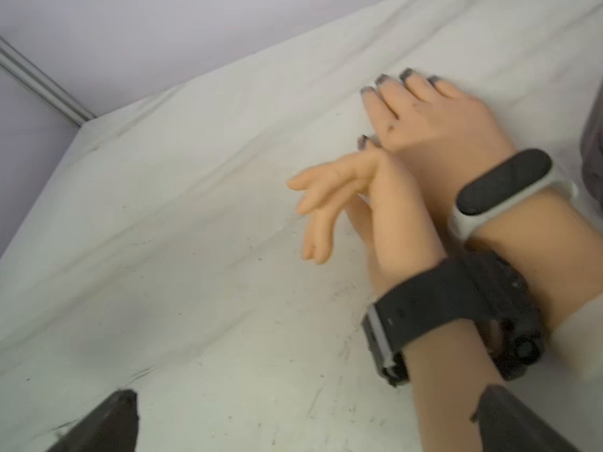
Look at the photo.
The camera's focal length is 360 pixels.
Please report the distance between the fingertips and the black-strapped watch at (475, 288). No need to be exact.
About 4 in straight-line.
